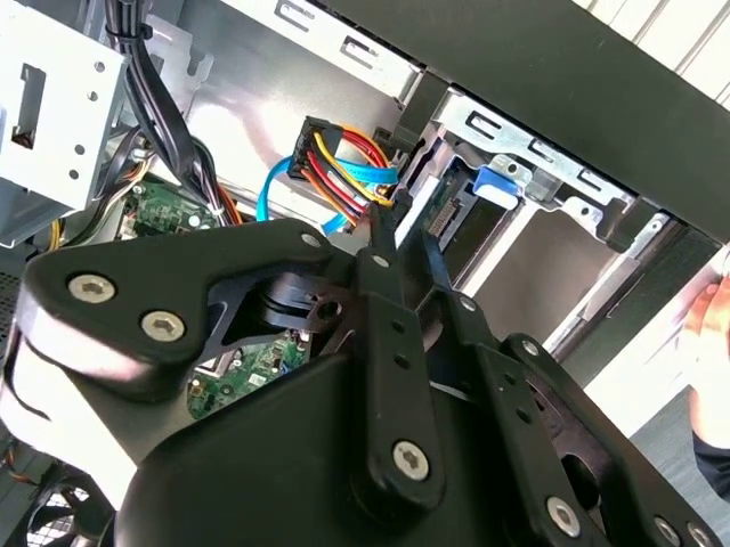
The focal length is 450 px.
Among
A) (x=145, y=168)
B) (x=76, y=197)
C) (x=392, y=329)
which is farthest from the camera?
(x=145, y=168)

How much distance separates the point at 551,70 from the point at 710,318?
32.6cm

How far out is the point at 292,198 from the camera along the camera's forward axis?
335mm

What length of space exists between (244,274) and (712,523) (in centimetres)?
260.1

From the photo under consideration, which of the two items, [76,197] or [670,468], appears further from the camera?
[670,468]

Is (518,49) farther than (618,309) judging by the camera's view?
No

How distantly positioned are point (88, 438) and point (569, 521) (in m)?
0.072

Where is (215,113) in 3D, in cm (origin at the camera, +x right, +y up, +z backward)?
(-10.2, 10.8, -30.7)

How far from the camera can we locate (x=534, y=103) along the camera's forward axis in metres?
0.143

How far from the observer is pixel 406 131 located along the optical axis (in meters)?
0.150

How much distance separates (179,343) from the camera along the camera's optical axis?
68 mm

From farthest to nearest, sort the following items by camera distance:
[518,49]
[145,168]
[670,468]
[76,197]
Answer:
[670,468] → [145,168] → [76,197] → [518,49]

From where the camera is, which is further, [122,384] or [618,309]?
[618,309]

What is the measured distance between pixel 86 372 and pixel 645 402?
506mm

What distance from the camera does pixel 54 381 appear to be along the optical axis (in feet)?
0.219

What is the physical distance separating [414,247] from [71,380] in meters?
0.114

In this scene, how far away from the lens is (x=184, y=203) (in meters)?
0.320

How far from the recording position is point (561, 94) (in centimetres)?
14.2

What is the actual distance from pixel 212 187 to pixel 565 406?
215 millimetres

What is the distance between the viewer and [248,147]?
0.318 meters

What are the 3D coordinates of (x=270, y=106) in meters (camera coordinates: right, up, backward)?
(-0.063, 0.112, -0.306)

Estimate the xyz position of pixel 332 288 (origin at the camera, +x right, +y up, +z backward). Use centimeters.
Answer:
(-0.7, -0.4, -10.9)

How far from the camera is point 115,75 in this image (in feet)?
0.481
